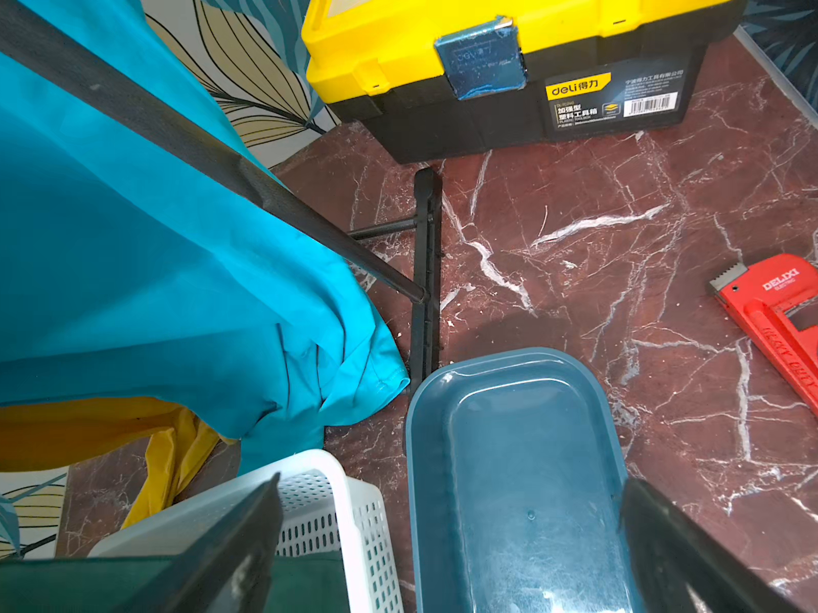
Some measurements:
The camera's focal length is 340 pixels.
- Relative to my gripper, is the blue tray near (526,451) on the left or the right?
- Right.
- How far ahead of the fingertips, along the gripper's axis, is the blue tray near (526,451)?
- 16.2cm.
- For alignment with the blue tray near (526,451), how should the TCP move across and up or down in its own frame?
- Right by 6.7cm and down by 16.5cm.
